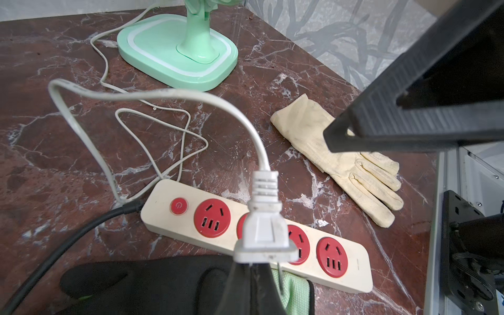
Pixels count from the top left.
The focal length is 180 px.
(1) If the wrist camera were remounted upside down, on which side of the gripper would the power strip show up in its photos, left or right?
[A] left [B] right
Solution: B
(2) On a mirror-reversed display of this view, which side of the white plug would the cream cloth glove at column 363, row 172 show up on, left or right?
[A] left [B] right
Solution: A
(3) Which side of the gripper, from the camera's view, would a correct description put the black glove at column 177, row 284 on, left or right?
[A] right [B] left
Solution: B
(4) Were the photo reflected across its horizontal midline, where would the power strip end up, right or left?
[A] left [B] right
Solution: A
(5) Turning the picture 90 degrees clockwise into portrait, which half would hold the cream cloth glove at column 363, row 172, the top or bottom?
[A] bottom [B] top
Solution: A
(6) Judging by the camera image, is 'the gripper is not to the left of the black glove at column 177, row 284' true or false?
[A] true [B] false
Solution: A
